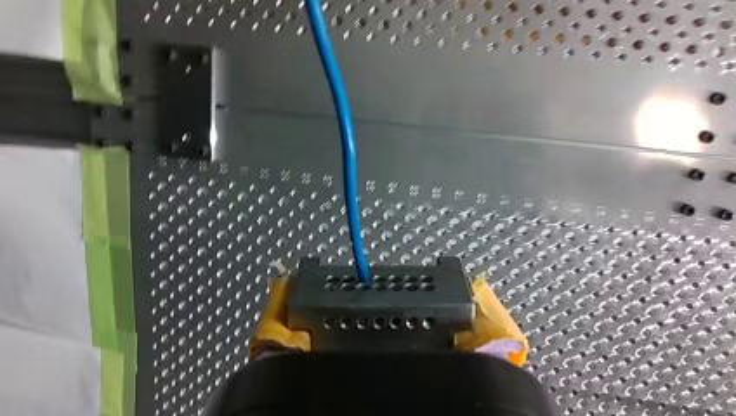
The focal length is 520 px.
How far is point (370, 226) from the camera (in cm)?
48.2
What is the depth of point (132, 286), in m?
0.538
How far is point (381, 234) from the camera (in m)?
0.483
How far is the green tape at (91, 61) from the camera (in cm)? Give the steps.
True span ≈ 4.8 cm
Opposite edges: (65, 53), (117, 50)
Span in the image = √((117 − 65)² + (53 − 50)²) = 52 px
Depth = focal length × true span / span in the image = 520 × 4.8 / 52 = 48.0 cm
